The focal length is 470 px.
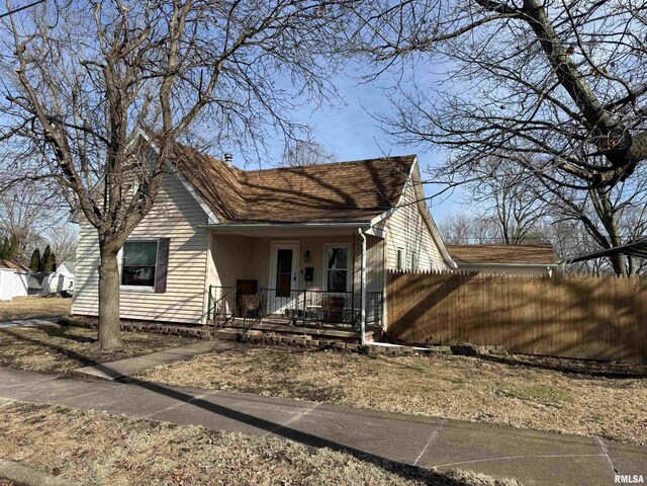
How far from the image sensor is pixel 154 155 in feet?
45.5

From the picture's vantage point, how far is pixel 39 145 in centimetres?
1016

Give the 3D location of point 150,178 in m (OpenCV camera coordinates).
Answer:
(-3.81, -1.41, 10.25)

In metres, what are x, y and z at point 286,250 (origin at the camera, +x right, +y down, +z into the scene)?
(-1.11, 0.23, 14.05)

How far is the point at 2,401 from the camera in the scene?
259 inches

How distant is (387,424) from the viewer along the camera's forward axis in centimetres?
560

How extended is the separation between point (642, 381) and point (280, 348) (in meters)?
7.20

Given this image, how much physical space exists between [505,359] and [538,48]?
6.52 metres

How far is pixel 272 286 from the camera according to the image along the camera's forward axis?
14094 millimetres

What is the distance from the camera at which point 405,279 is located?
12680 millimetres

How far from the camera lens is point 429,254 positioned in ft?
57.9

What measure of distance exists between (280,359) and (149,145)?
5795mm

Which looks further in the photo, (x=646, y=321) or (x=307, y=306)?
(x=307, y=306)

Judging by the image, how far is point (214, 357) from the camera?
31.3ft

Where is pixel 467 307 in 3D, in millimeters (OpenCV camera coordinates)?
(3673, 1637, 11906)

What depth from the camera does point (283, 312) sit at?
45.1ft

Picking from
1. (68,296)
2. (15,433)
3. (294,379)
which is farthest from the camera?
(68,296)

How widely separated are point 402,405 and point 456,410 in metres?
0.71

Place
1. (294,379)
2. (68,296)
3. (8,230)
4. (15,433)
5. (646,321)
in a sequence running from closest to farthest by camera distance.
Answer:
(15,433)
(294,379)
(646,321)
(68,296)
(8,230)

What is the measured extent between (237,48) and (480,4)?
18.7ft

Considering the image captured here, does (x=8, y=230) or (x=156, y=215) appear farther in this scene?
(x=8, y=230)

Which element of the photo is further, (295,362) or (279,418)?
(295,362)

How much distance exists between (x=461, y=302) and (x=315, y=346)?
3.97 metres
